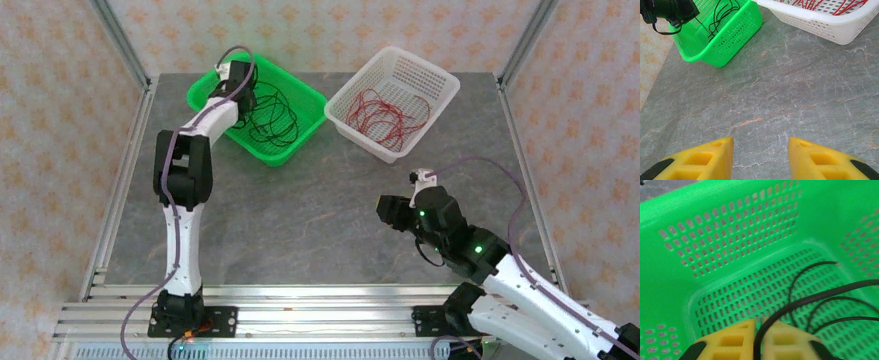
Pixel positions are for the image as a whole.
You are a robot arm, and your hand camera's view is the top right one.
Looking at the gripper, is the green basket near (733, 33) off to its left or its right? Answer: left
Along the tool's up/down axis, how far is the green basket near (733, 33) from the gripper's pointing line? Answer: up 3.6 cm
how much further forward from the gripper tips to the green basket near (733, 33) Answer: 31.9 cm
